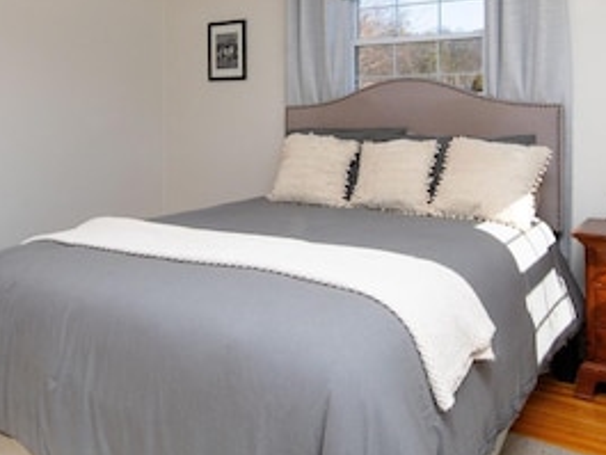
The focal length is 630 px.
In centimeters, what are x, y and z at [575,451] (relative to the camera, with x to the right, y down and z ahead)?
(100, 80, 246)

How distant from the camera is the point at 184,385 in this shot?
4.79ft

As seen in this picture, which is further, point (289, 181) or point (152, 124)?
point (152, 124)

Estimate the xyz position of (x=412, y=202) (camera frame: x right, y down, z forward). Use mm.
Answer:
(507, -131, 2925)

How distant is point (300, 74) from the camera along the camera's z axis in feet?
12.7

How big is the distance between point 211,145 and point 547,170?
2340 millimetres

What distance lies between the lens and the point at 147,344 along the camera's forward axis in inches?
60.6

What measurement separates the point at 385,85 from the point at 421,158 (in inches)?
30.5

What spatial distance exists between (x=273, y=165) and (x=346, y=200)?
1191 millimetres

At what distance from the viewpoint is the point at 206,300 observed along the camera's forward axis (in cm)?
158

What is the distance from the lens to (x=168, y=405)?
4.88 ft

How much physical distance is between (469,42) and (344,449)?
2.82 meters

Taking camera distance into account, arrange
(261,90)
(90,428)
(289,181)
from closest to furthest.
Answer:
(90,428)
(289,181)
(261,90)

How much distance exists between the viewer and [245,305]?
154 cm

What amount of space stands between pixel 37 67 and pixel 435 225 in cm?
264

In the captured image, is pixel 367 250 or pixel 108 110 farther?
pixel 108 110

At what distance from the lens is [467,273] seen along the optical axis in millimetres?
1966

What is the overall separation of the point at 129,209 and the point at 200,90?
996 mm

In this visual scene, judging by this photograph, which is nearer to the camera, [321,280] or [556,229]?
[321,280]

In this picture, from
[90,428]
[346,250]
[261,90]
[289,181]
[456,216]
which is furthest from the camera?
[261,90]

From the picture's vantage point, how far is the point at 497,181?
2772 mm

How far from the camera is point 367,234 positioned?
2397 millimetres

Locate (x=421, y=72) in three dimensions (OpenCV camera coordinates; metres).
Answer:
(0.71, -0.94, 3.68)
